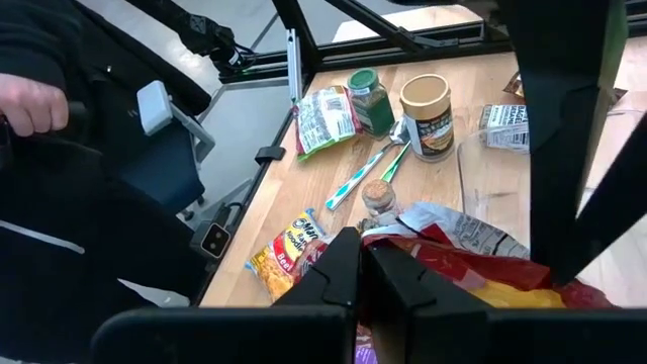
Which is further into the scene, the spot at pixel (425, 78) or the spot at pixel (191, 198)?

The spot at pixel (191, 198).

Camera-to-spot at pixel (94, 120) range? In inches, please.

Roughly 45.4 inches.

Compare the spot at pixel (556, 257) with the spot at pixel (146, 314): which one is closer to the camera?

The spot at pixel (146, 314).

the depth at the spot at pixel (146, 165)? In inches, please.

Roughly 50.8 inches.

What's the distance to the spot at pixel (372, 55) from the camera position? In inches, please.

Roughly 25.7 inches.

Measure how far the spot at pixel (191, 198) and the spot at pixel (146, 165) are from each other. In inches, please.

Roughly 10.4 inches.

